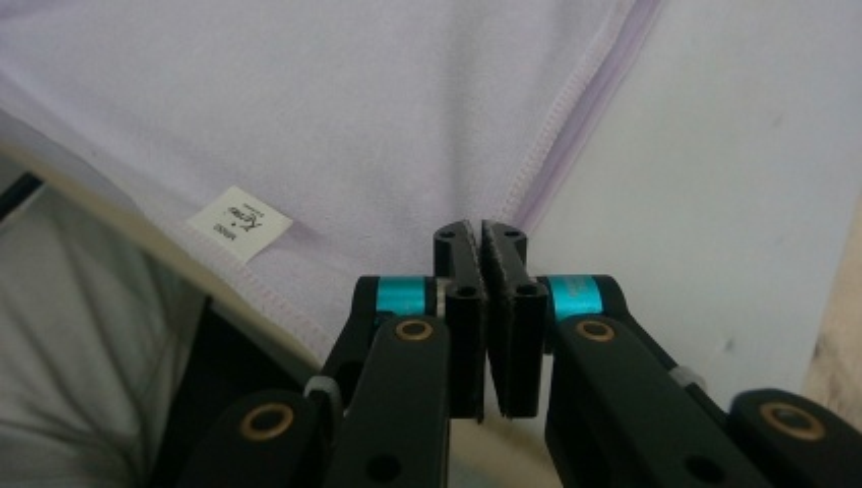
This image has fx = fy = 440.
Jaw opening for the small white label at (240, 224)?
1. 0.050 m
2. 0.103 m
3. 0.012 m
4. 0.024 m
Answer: 4. 0.024 m
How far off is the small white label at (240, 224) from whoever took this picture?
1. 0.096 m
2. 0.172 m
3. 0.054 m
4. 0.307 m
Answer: 2. 0.172 m
